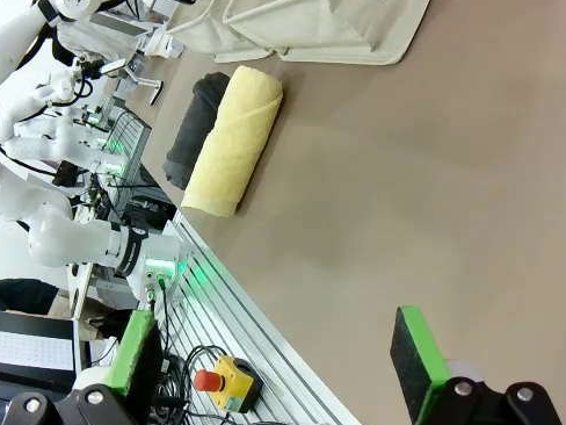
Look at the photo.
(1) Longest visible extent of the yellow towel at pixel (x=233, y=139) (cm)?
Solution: 20.9 centimeters
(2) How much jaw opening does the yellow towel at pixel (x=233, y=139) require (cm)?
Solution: 8.0 centimeters
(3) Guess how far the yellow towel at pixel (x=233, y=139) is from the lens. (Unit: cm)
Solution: 56.5 centimeters
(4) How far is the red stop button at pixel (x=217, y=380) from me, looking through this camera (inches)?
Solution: 25.9 inches
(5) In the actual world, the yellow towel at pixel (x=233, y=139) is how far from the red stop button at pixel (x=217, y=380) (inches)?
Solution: 15.5 inches
